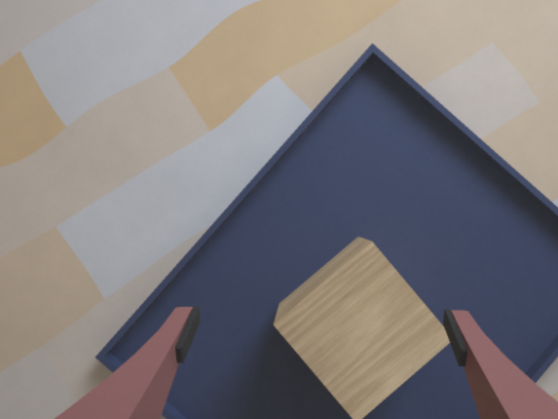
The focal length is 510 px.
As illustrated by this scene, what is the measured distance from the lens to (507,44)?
259 mm

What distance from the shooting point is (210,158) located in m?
0.265

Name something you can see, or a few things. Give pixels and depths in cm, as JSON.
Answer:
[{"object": "tray", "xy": [426, 226], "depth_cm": 25.6}, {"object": "cube", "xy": [359, 327], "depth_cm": 20.5}]

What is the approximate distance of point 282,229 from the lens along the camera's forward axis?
0.260 meters

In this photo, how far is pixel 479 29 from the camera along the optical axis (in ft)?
0.852

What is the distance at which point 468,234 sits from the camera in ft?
0.837

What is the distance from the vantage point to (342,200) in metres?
0.259

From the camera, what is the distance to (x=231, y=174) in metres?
0.265

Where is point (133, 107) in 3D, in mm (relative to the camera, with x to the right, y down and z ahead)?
(-73, -52, 268)

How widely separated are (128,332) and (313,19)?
0.184 meters

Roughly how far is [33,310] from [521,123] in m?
0.266

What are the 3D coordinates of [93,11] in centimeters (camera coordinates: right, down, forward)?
(-9.4, -10.1, 26.9)

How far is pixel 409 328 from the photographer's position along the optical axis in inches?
8.05

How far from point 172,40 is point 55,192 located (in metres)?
0.097
